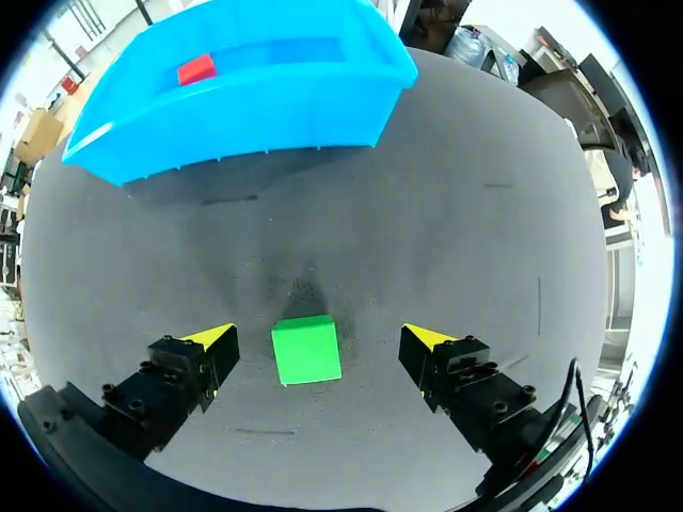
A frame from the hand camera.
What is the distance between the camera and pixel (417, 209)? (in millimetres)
about 133 mm
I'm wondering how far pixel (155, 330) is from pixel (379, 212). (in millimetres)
about 168 mm
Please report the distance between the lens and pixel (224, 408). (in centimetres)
about 10.9 cm
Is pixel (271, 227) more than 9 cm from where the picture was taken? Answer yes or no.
yes
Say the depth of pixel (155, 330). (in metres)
about 0.113 m
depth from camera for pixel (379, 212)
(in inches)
about 5.2 in
